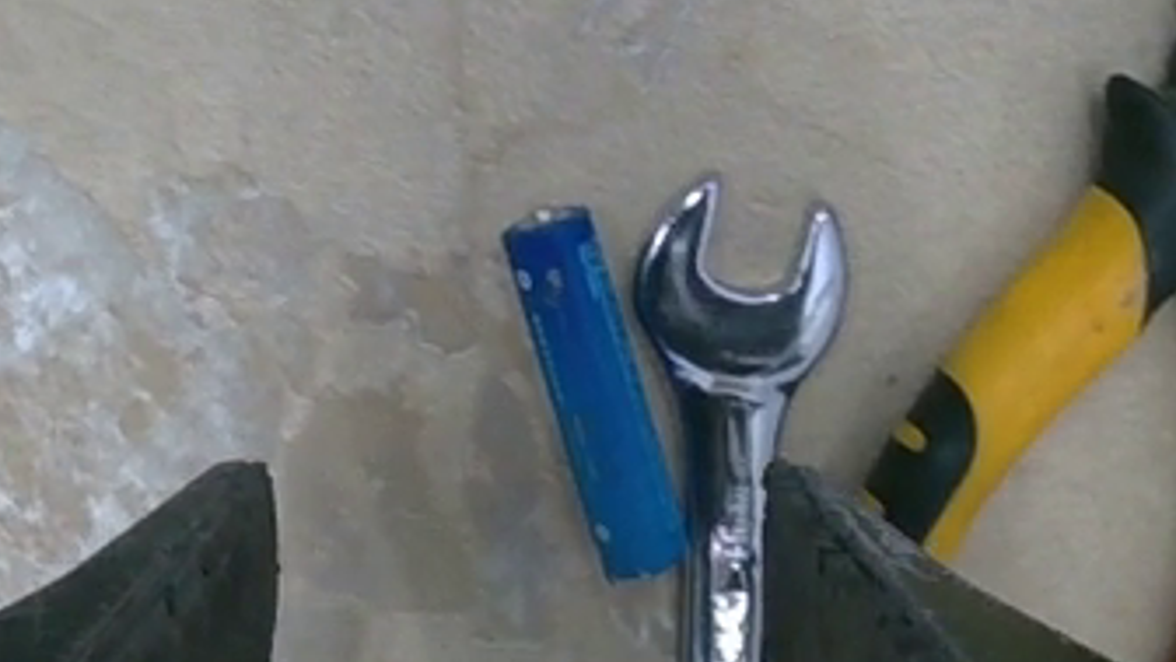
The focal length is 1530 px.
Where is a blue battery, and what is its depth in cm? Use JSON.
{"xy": [547, 243], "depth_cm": 16.7}
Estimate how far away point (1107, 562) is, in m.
0.187
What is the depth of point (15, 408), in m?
0.175
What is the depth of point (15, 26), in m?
0.167
